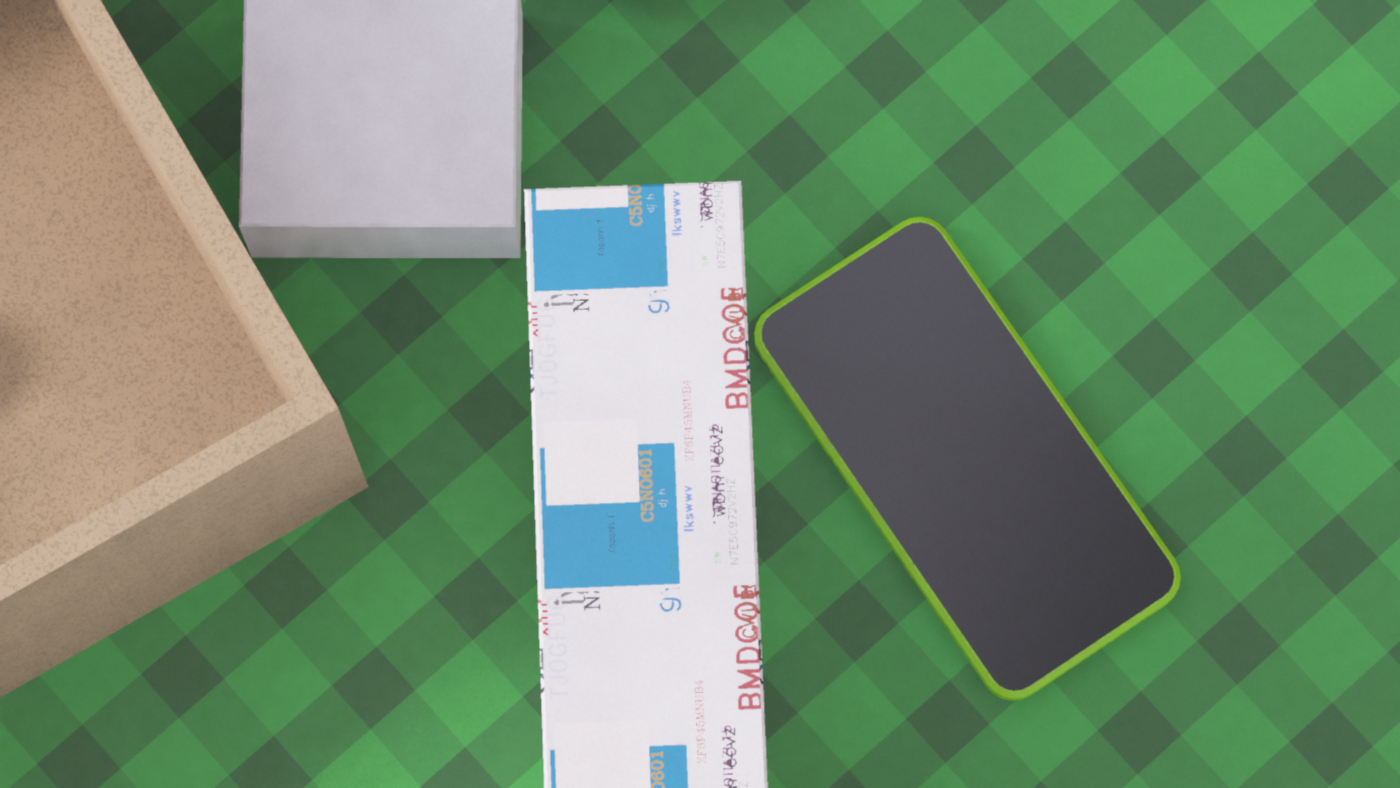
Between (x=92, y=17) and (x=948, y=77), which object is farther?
(x=948, y=77)

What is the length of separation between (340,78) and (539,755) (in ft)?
0.695

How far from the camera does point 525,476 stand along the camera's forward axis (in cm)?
136.4

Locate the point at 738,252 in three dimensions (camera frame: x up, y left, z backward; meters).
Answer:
(0.037, -0.010, -1.174)

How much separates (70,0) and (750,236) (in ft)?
0.759

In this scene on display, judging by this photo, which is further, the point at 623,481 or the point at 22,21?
the point at 22,21

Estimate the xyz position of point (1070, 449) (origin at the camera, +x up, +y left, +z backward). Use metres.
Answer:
(-0.017, -0.112, -1.358)

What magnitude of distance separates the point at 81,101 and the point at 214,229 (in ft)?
0.481

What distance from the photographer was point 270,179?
134.0 centimetres

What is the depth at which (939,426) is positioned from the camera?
1.359 meters

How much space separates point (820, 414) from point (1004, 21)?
0.139m

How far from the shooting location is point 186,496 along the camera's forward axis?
1243 millimetres

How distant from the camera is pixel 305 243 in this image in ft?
4.458

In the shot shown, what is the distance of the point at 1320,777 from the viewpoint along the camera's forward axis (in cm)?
134.6

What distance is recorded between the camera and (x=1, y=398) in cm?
136.6

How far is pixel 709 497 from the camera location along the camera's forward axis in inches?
45.71

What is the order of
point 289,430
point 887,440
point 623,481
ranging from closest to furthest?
point 623,481, point 289,430, point 887,440

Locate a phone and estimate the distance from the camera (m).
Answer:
(967, 458), 1.357 m
